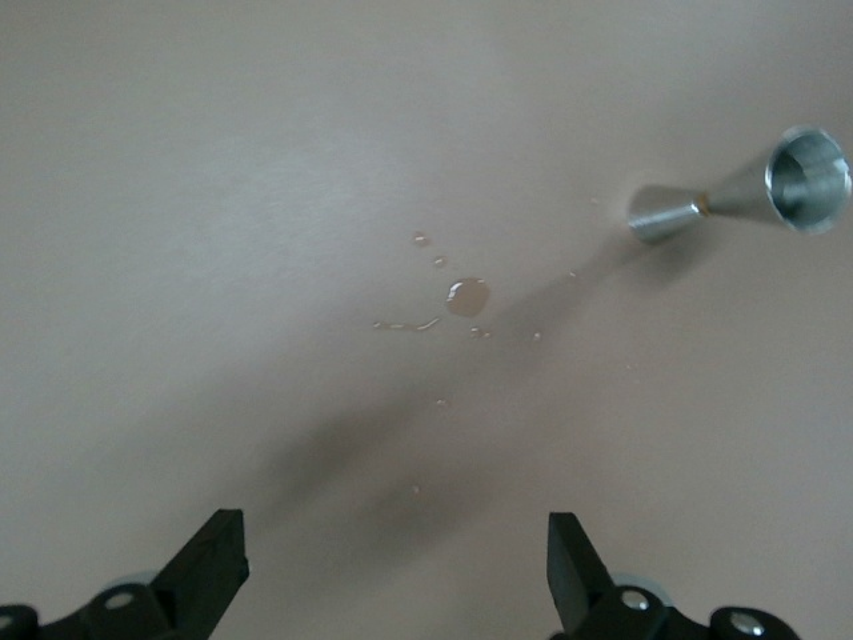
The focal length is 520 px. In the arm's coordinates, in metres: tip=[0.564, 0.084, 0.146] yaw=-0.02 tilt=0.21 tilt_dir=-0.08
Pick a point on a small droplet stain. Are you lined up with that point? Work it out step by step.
Small droplet stain: at (467, 300)
Going straight down, the gripper lands at: (363, 407)
Gap right in the image ~ 0.066 m
Gap up in the image ~ 0.062 m
Image right, in the arm's axes = (cos(yaw), sin(yaw)) = (cos(-0.02), sin(-0.02)) = (1.000, -0.020)
Image up, in the arm's axes = (-sin(yaw), cos(yaw)) = (0.020, 1.000)
Move = gap right * image right + gap up * image up = 0.066 * (1.000, -0.020) + 0.062 * (0.020, 1.000) = (0.067, 0.061) m
New position = tip + move = (0.564, 0.084) + (0.067, 0.061) = (0.631, 0.145) m
Distance to move = sqrt(0.067**2 + 0.061**2) = 0.091 m
Lined up (within 0.02 m)? 0.091 >= 0.02, so no
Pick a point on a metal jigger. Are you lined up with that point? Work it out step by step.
Metal jigger: at (795, 186)
Going straight down, the gripper lands at: (363, 407)
Gap right in the image ~ 0.218 m
Gap up in the image ~ 0.119 m
Image right, in the arm's axes = (cos(yaw), sin(yaw)) = (cos(-0.02), sin(-0.02)) = (1.000, -0.020)
Image up, in the arm's axes = (-sin(yaw), cos(yaw)) = (0.020, 1.000)
Move = gap right * image right + gap up * image up = 0.218 * (1.000, -0.020) + 0.119 * (0.020, 1.000) = (0.220, 0.115) m
New position = tip + move = (0.564, 0.084) + (0.220, 0.115) = (0.784, 0.199) m
Distance to move = sqrt(0.220**2 + 0.115**2) = 0.248 m
Lined up (within 0.02 m)? 0.248 >= 0.02, so no
